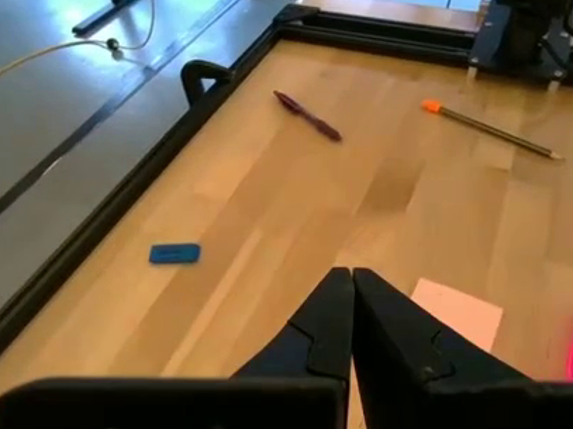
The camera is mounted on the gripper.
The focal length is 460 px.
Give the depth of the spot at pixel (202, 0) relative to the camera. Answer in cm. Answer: approximately 293.6 cm
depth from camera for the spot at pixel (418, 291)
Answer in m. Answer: approximately 0.409 m
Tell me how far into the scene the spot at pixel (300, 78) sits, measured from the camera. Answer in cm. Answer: approximately 66.6 cm
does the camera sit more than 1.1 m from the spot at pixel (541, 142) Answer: no
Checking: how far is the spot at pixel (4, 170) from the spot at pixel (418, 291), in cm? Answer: approximately 210.0 cm
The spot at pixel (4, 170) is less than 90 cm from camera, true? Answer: no
